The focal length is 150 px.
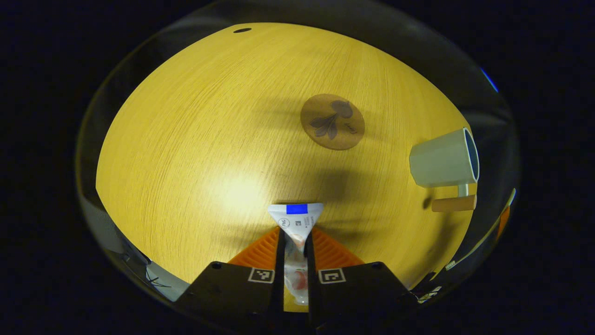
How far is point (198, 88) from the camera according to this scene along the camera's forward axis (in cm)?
14.8

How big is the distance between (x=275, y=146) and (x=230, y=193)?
0.075m

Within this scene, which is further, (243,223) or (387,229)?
(387,229)

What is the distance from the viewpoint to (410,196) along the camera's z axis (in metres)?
0.184

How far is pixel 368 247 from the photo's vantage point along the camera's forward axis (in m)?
0.163

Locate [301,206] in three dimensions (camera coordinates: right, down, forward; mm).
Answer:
(3, 35, 133)

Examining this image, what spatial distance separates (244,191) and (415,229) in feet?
0.913

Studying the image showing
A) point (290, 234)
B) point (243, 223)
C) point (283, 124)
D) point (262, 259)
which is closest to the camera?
point (262, 259)

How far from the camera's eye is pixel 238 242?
0.140 m

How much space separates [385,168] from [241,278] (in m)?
0.207

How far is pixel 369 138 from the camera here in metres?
0.178

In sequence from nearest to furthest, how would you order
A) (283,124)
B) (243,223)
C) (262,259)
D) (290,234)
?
(262,259) → (290,234) → (243,223) → (283,124)

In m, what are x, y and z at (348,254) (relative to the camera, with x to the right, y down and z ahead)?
(0.037, 0.069, 0.089)

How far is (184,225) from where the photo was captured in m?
0.130

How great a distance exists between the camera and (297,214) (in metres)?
0.129

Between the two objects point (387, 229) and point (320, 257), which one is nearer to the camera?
point (320, 257)

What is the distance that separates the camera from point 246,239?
0.465ft

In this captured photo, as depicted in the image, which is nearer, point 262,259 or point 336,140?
point 262,259

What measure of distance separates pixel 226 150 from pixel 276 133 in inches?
2.40

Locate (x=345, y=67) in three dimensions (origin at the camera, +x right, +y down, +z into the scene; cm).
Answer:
(8.3, -20.9, 18.8)

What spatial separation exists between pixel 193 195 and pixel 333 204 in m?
0.161

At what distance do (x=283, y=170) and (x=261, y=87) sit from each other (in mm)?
130

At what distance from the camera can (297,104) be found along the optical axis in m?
0.168
